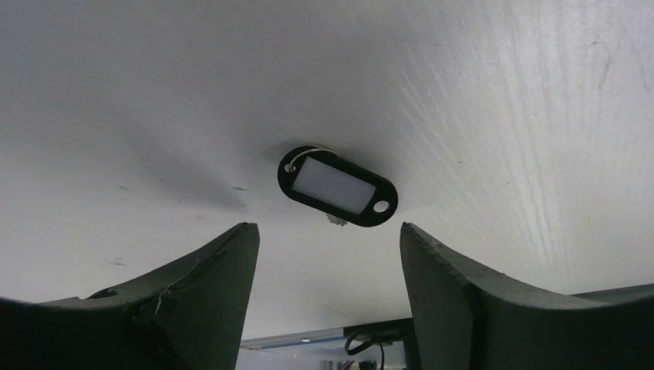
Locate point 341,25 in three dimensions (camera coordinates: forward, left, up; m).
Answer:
(0.081, -0.002, 0.040)

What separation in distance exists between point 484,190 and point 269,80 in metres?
0.102

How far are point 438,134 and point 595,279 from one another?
0.227m

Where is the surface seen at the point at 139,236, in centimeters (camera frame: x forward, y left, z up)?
(18.7, 10.8, -2.7)

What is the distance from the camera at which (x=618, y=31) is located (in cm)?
8.1

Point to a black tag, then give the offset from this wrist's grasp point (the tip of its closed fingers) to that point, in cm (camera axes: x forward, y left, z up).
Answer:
(337, 186), offset (-2.2, -0.4, 1.9)

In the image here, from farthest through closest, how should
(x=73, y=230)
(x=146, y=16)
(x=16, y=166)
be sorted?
1. (x=73, y=230)
2. (x=16, y=166)
3. (x=146, y=16)

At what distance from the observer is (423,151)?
12.2 cm

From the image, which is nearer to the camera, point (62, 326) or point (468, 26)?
point (62, 326)

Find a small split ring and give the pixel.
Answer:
[291, 166]

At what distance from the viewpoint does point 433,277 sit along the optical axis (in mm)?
101

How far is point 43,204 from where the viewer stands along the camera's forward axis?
157 mm

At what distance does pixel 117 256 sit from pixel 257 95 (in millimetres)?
178

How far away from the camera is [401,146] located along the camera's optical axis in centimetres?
11.9

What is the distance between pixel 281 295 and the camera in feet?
0.944

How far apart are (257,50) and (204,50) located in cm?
1.4

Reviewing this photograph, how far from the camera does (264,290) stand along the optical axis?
0.276 metres

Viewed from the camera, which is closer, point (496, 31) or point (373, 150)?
point (496, 31)

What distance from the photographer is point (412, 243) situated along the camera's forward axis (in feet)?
0.407
